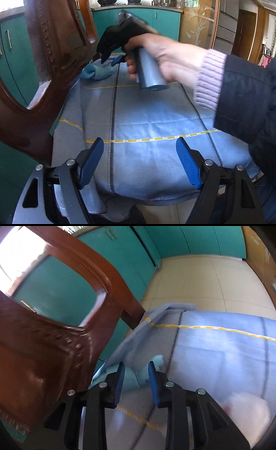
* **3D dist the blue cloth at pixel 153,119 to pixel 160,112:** 23 mm.
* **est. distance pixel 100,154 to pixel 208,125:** 190 mm.
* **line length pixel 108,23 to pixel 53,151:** 1750 mm.
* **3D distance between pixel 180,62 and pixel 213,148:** 144 mm.
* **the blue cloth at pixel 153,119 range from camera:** 210 mm.
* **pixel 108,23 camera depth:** 1267 mm.
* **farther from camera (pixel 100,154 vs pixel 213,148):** Pixel 213,148.
